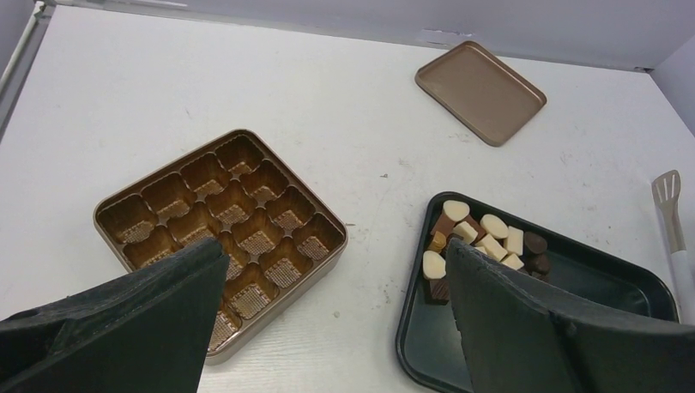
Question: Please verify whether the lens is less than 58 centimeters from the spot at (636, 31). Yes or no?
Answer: No

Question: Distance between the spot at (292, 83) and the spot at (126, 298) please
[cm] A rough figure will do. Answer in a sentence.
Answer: The spot at (292, 83) and the spot at (126, 298) are 51 centimeters apart.

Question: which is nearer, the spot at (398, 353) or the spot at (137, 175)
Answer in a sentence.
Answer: Of the spot at (398, 353) and the spot at (137, 175), the lower depth value goes to the spot at (398, 353).

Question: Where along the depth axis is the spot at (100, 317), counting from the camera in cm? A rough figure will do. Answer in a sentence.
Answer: The camera is separated from the spot at (100, 317) by 7 centimeters.

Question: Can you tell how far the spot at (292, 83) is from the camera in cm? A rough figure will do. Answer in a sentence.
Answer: In camera coordinates, the spot at (292, 83) has a depth of 55 centimeters.

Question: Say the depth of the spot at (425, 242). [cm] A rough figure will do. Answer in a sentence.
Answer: The spot at (425, 242) is at a depth of 44 centimeters.

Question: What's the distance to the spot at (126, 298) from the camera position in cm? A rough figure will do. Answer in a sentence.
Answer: The spot at (126, 298) appears at a camera distance of 8 centimeters.

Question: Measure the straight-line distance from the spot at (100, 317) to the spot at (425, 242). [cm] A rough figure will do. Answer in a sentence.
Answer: The spot at (100, 317) and the spot at (425, 242) are 40 centimeters apart.

